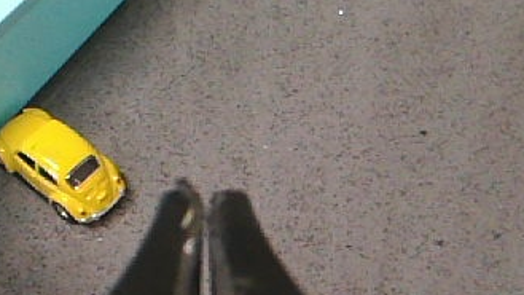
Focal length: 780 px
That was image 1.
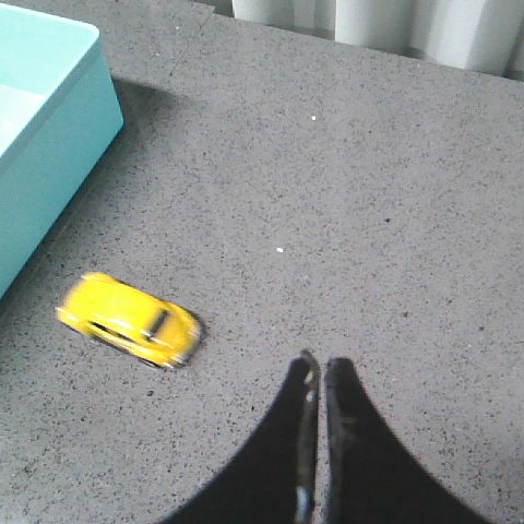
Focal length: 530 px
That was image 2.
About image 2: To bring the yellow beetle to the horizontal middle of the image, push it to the right.
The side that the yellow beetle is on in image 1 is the left.
